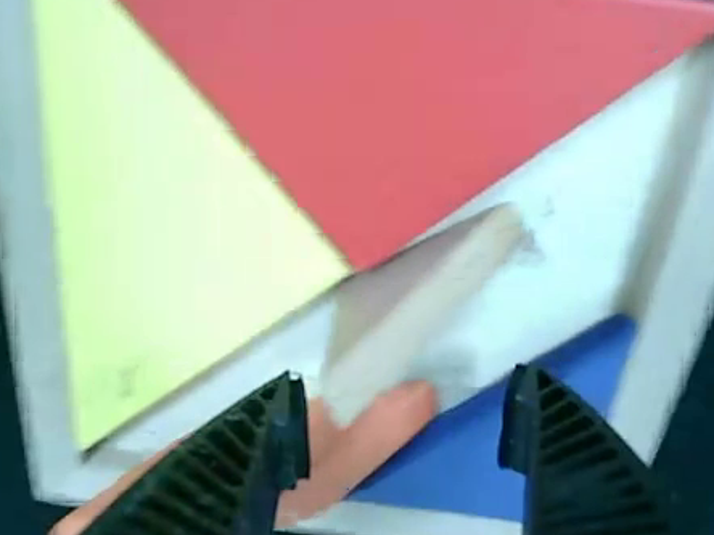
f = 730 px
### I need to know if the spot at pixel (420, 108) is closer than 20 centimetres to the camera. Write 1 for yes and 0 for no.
1

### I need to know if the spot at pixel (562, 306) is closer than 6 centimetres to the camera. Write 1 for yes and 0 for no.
0

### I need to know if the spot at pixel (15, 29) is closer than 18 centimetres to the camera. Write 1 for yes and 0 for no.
1

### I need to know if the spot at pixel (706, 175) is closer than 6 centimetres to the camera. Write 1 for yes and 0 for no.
0

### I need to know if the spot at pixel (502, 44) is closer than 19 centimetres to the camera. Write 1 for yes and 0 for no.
1

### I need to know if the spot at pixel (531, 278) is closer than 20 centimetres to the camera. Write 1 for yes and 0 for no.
1

